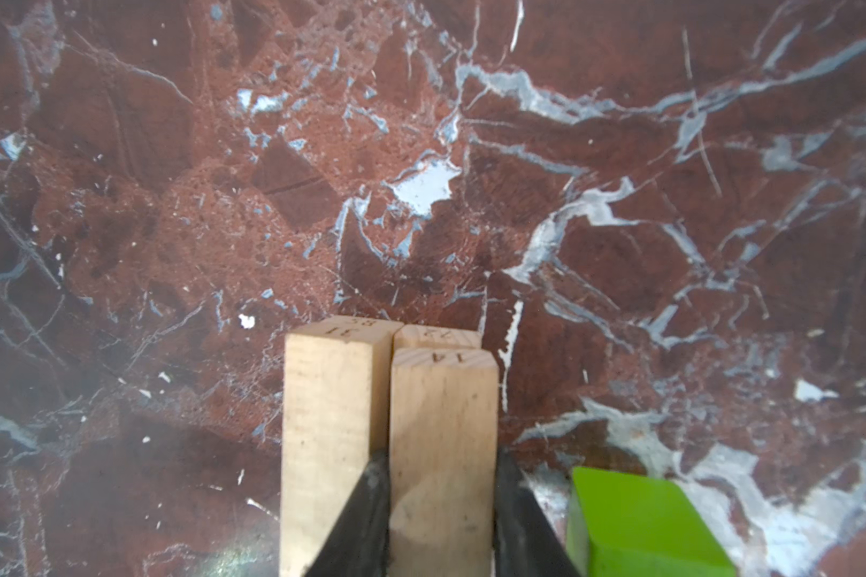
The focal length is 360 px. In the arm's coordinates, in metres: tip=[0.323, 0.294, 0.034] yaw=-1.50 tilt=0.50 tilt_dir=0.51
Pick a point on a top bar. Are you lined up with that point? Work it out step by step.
Top bar: pixel (442, 413)
Spot straight below the gripper: (432, 465)
Gap right in the picture ~ 0.005 m
Gap up in the picture ~ 0.017 m
Picture right, in the arm's axes = (cos(yaw), sin(yaw)) = (cos(-1.50), sin(-1.50)) = (0.071, -0.997)
Picture up, in the arm's axes = (-sin(yaw), cos(yaw)) = (0.997, 0.071)
Move = gap right * picture right + gap up * picture up = 0.005 * (0.071, -0.997) + 0.017 * (0.997, 0.071) = (0.017, -0.004) m
Goal = tip + move = (0.323, 0.294) + (0.017, -0.004) = (0.340, 0.290) m
Distance to move = sqrt(0.017**2 + (-0.004)**2) = 0.017 m
Lined up (within 0.02 m)? 0.017 < 0.02, so yes
